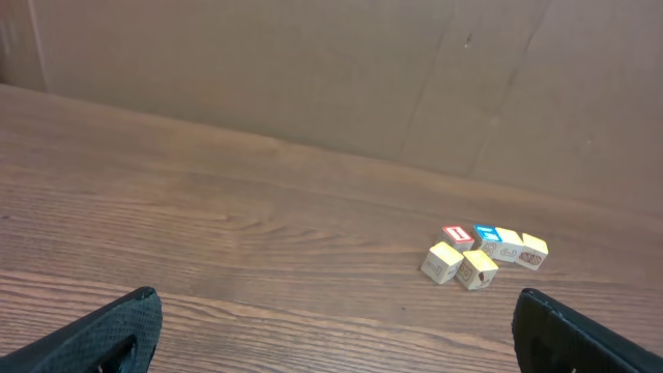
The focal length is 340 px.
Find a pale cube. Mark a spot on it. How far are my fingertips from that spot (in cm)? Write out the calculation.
Where the fingertips would meet: pixel (329, 306), depth ≈ 9.5 cm
Pale cube: pixel (454, 236), depth ≈ 39.8 cm
Forward = object depth - fingertip depth = 39.8 - 9.5 = 30.3 cm
Right of the fingertips ≈ 14.5 cm
Down from the fingertips ≈ 2.5 cm
Distance = √(forward² + right² + down²) = √(30.3² + 14.5² + 2.5²) = 33.7 cm
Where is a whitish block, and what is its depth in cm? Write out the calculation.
Pixel: (442, 260)
Edges: (431, 277), (452, 248)
Apparent span = √((452 - 431)² + (277 - 248)²) = 36 px
Real span ≈ 4.0 cm
Distance = focal length × real span / apparent span = 340 × 4.0 / 36 = 37.8 cm
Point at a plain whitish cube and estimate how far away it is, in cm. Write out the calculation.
Pixel: (532, 255)
Edges: (526, 266), (537, 238)
Apparent span = √((537 - 526)² + (266 - 238)²) = 30 px
Real span ≈ 3.9 cm
Distance = focal length × real span / apparent span = 340 × 3.9 / 30 = 44.2 cm
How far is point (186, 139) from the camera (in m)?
0.540
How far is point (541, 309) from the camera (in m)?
0.078
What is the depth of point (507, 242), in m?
0.416
